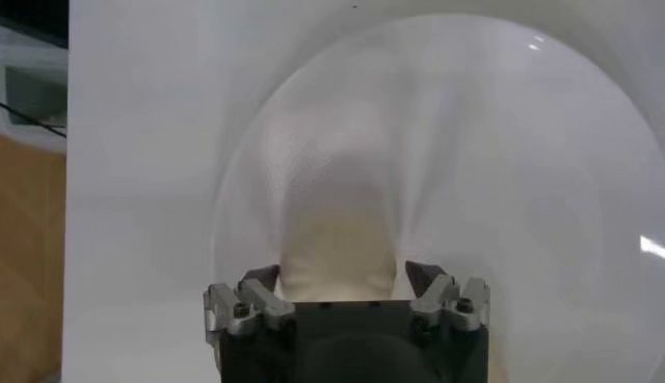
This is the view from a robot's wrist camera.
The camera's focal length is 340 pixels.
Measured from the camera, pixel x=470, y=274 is 25 cm away.
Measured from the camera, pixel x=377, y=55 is 23 cm away.
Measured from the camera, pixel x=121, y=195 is 24 cm away.
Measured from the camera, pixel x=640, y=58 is 26 cm away.
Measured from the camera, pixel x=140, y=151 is 24 cm away.
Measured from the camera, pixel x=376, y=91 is 24 cm away.
